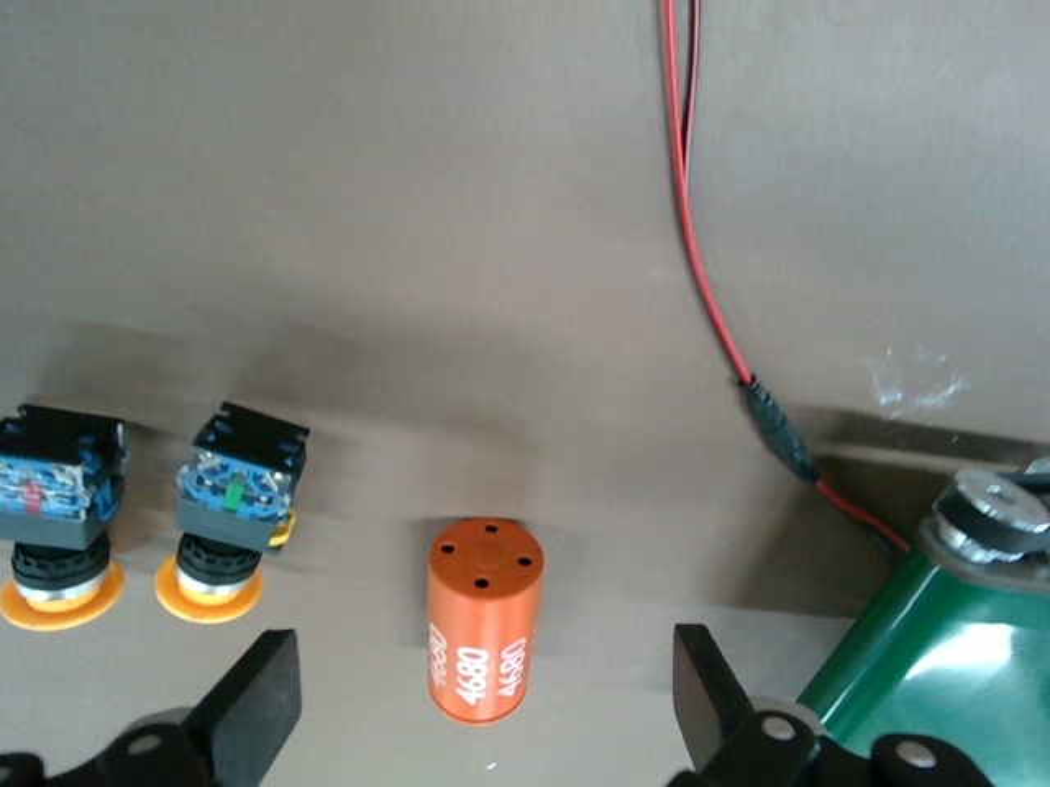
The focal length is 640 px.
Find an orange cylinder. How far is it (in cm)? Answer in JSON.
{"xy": [486, 564], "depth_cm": 24.6}
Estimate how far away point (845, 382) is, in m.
0.242
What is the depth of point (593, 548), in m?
0.281
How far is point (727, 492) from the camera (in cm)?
26.8
